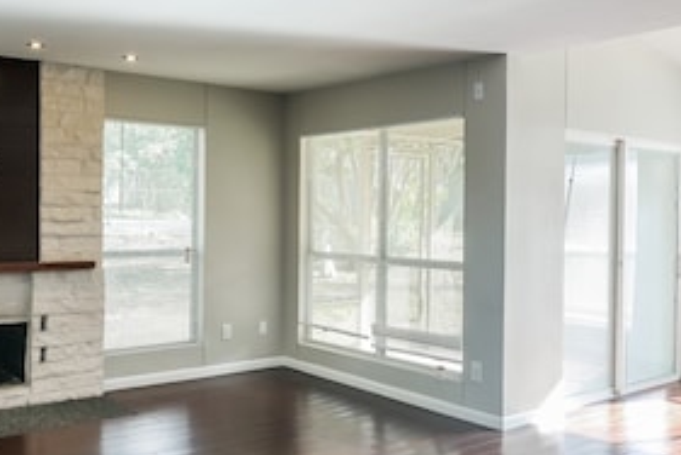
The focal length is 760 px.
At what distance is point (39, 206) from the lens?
553cm

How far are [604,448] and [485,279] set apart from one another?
1.28 metres

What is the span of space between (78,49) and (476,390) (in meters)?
3.60

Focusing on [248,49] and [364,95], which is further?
[364,95]

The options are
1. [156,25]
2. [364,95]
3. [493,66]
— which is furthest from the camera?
[364,95]

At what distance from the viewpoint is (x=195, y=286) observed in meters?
6.50

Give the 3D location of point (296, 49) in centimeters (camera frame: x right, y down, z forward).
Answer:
(-30, -119, 502)

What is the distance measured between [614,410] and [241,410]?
109 inches

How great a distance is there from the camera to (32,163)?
216 inches

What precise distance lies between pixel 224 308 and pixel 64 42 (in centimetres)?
273

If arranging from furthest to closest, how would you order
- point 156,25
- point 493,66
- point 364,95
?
point 364,95, point 493,66, point 156,25

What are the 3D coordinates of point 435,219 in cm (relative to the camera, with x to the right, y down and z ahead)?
(70, -7, 578)

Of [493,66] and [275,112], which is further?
[275,112]

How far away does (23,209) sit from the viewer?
546cm

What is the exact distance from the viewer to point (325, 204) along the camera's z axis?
6.71 meters

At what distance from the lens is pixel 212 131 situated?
6498 millimetres

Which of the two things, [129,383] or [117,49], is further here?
[129,383]

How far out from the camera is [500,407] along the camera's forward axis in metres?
5.17

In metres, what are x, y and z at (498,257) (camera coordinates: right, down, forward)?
(1.04, 0.20, 5.18)

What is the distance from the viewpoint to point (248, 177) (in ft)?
22.2

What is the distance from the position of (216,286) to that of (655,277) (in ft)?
12.2

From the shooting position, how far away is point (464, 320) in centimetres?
542

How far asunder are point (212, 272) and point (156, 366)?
924 millimetres
